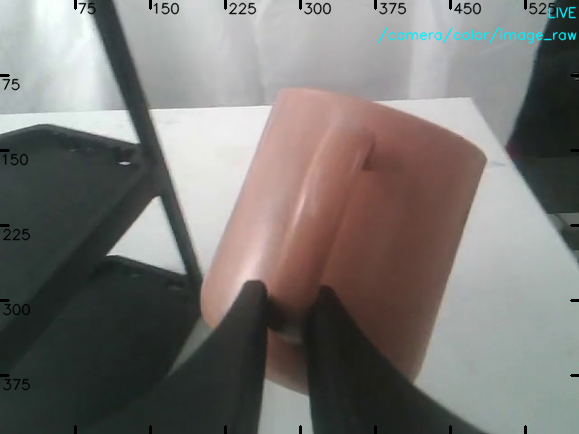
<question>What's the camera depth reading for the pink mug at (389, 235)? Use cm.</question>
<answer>11.8 cm</answer>
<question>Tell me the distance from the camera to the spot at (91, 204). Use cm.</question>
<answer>29.1 cm</answer>
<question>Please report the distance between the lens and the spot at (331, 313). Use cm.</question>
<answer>9.8 cm</answer>
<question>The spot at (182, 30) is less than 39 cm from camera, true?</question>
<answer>no</answer>
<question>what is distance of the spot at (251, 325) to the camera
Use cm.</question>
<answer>9.1 cm</answer>
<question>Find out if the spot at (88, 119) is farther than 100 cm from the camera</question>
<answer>no</answer>
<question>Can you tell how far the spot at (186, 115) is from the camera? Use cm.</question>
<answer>71.4 cm</answer>
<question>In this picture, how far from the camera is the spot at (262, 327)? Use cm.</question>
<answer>9.7 cm</answer>
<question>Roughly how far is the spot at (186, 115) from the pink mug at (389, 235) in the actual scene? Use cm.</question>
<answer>64.2 cm</answer>
